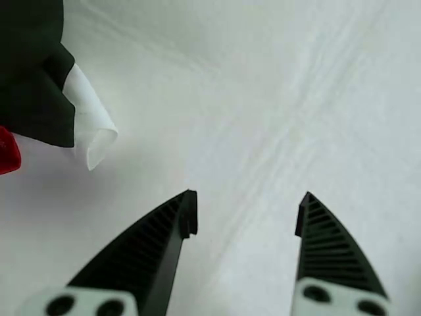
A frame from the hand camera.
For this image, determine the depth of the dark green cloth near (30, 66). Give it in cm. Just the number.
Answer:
15.8
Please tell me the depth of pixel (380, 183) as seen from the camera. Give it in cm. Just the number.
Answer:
21.3
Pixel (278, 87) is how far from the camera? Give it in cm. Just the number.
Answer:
19.6
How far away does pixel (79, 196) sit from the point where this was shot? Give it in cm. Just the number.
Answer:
21.9
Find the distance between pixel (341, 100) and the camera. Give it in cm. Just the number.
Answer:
19.8
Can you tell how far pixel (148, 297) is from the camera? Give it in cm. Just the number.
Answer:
7.9
